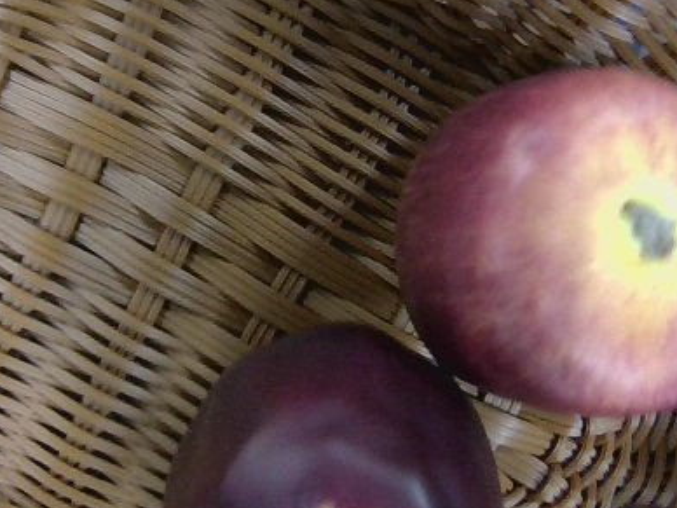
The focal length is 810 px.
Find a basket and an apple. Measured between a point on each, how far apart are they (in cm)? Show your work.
Basket: at (105, 84), depth ≈ 21.0 cm
Apple: at (590, 250), depth ≈ 14.9 cm
Gap across the image ≈ 11.4 cm
Depth gap = 21.0 − 14.9 = 6.1 cm
Straight-line distance = √(gap across the image² + depth gap²) = √(11.4² + 6.1²) = 12.9 cm
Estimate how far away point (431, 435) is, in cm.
14.6
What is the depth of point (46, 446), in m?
0.221
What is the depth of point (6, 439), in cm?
21.9
